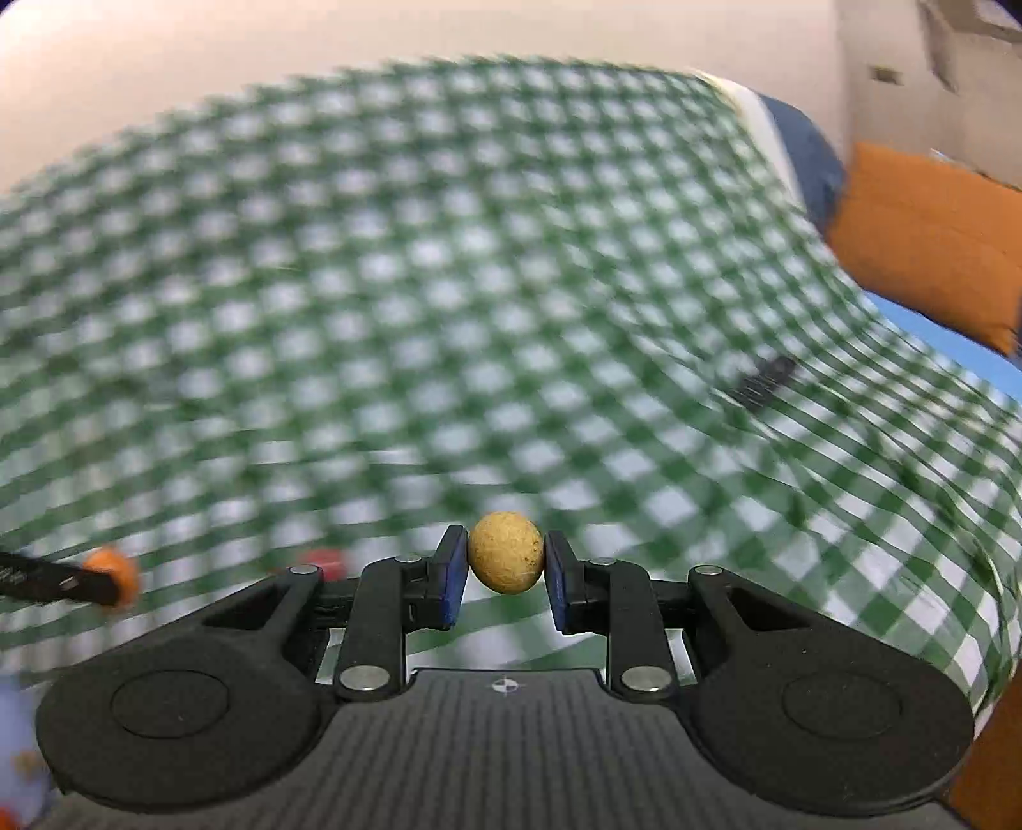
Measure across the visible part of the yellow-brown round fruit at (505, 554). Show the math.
Real size ≈ 2.4 cm
Edges: (505, 511), (505, 593)
Apparent size = 593 - 511 = 82 px
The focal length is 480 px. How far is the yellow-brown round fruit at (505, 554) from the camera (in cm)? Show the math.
Depth = focal length × real size / apparent size = 480 × 2.4 / 82 = 14.0 cm
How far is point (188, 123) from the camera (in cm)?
40.1
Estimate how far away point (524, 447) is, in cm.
45.8
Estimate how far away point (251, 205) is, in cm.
46.1
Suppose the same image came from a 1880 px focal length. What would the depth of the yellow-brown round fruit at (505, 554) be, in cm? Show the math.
Depth = focal length × real size / apparent size = 1880 × 2.4 / 82 = 55.0 cm
